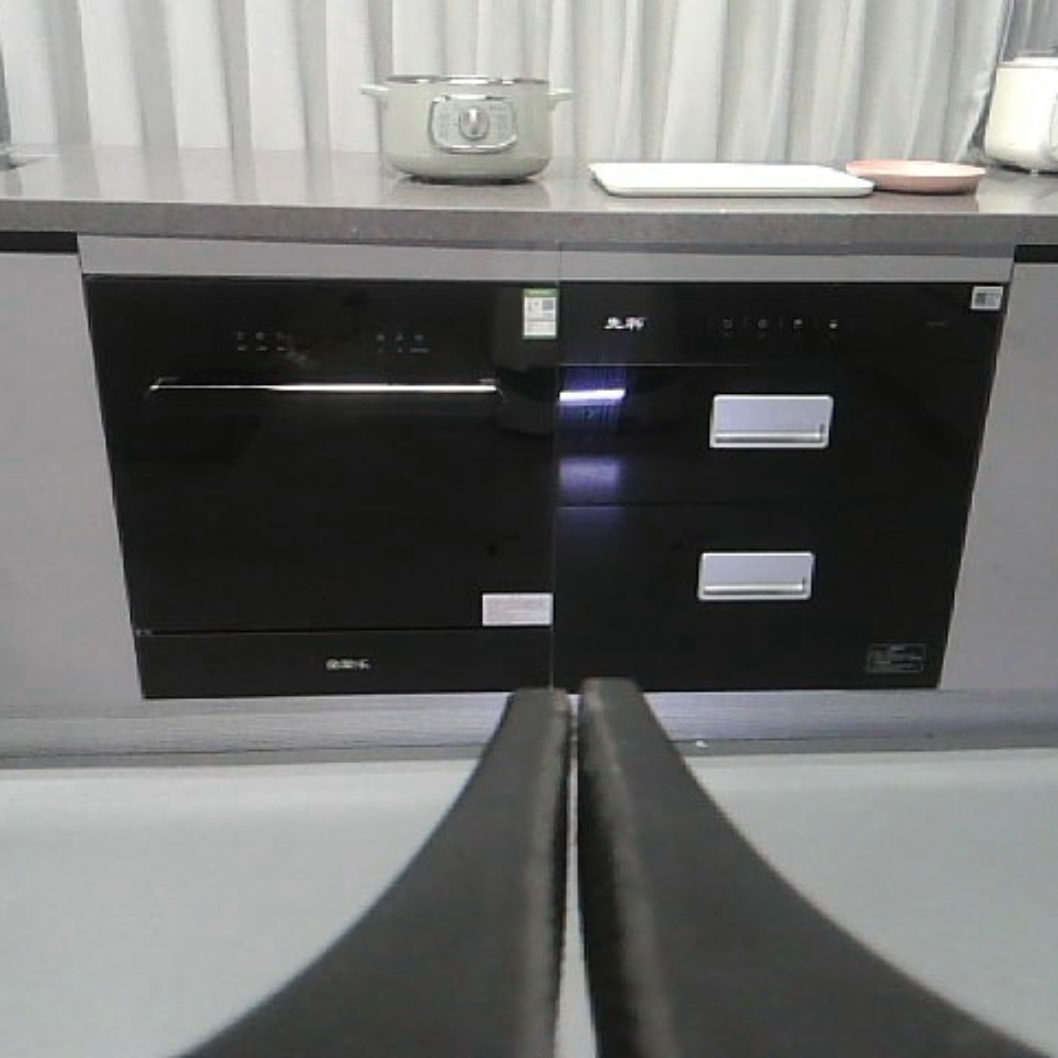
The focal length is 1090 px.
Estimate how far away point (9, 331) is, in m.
1.347
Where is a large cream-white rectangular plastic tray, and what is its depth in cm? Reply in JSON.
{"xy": [728, 179], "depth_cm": 156.4}
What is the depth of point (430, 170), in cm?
151.2
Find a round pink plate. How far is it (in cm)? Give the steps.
Location: (915, 175)
Edge pixels: (849, 174), (981, 179)
Apparent size = √((981 - 849)² + (179 - 174)²) = 132 px
Real size ≈ 17.9 cm
Distance from the camera = focal length · real size / apparent size = 1090 · 17.9 / 132 = 147.8 cm
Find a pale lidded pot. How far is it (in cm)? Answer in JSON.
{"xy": [463, 124], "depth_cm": 146.9}
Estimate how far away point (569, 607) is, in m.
1.570
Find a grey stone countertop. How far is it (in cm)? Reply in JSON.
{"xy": [219, 210], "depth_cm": 131.6}
